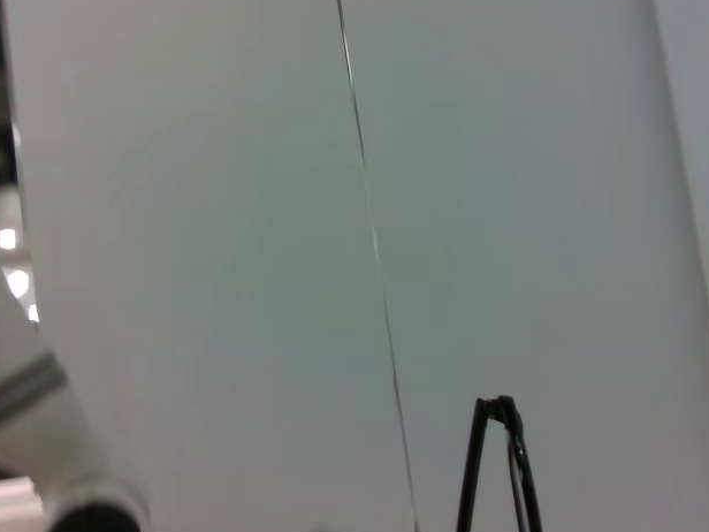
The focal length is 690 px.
Operator: Please report the distance between the lens and the spot at (190, 382).
[A] 75.2 centimeters [B] 158.5 centimeters
Robot: A
Operator: From this vantage point, how far off is the spot at (569, 314)?
[A] 18.3 centimeters [B] 37.0 centimeters [C] 75.0 centimeters [D] 152.0 centimeters
Robot: C
Operator: Is the spot at (409, 48) more than 47 centimeters from where the picture was taken?
[A] No [B] Yes
Robot: B
